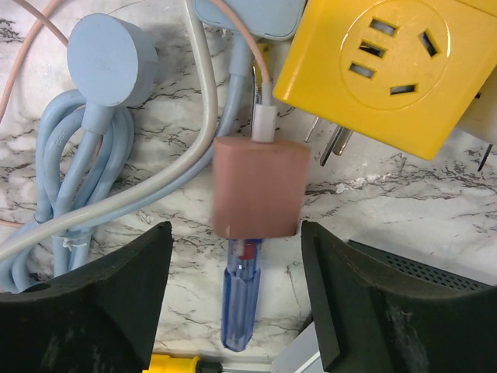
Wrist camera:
Q1. If someone dragged the blue screwdriver near x=242, y=308 to the yellow cube socket near x=380, y=62, would that drag bring the object closer to the camera or farther from it?
(A) farther
(B) closer
A1. B

Q2. In this photo, is the gripper on the right or the left side of the yellow cube socket near x=380, y=62?
(A) left
(B) right
A2. A

Q3. Suppose the pink plug near x=257, y=186 doesn't move. Would the yellow cube socket near x=380, y=62 have to travel farther from the camera or closer to the camera to reach it?
(A) farther
(B) closer
A3. A

